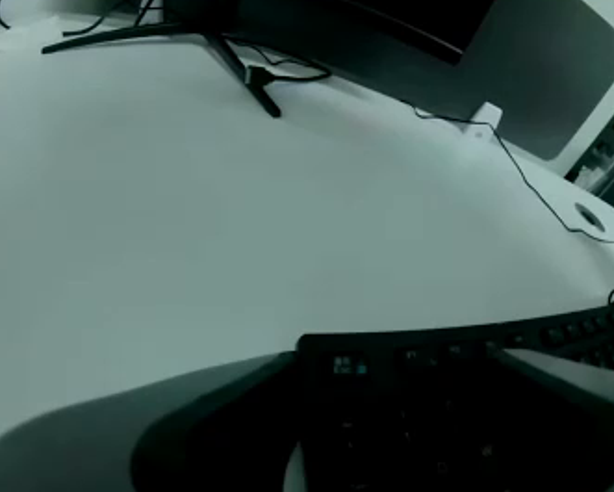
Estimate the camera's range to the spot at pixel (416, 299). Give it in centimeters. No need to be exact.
About 15 centimeters
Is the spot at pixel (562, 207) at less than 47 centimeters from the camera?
Yes
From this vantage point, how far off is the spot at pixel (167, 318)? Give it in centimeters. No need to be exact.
About 13 centimeters
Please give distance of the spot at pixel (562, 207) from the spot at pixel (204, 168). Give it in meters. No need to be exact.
About 0.44 meters
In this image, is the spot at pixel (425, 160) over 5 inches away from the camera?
Yes
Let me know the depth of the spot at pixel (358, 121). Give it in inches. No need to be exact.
About 11 inches
